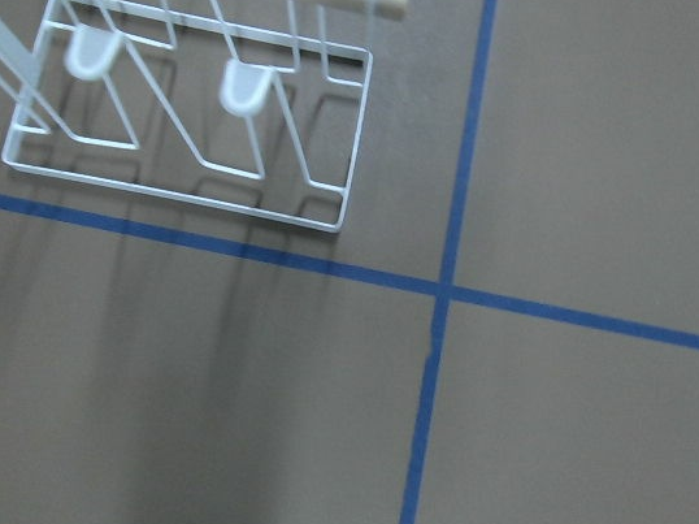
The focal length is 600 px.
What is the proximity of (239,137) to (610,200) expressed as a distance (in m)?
0.268

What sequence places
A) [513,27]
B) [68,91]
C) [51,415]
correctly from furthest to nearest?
[513,27]
[68,91]
[51,415]

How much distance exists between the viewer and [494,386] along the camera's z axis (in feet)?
1.321

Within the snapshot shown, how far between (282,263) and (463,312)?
128 millimetres

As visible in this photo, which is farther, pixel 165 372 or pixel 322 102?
pixel 322 102

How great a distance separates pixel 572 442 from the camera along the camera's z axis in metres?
0.399

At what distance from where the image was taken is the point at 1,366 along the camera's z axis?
1.276 feet

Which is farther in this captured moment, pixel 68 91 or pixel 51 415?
pixel 68 91

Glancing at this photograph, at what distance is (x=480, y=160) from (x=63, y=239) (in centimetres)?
29.2

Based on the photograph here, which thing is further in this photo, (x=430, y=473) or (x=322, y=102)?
(x=322, y=102)

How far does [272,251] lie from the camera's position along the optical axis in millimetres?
410

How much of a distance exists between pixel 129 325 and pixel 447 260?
0.714 feet

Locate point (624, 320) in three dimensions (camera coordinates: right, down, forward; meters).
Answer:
(0.190, 0.040, 0.415)

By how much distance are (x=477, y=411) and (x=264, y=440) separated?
0.141 m

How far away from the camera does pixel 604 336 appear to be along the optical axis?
0.412 metres

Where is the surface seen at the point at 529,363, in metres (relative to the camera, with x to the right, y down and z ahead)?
(0.122, 0.068, 0.406)

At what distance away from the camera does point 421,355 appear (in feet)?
1.325

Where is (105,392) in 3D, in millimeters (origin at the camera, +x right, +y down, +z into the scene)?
(-157, 84, 390)

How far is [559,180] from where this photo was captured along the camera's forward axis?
429 mm

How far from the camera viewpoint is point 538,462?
39.6 cm

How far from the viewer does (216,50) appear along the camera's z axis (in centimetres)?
43.0

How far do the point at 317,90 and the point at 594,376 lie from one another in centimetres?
27.6

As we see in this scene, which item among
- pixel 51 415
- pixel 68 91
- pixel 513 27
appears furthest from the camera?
pixel 513 27
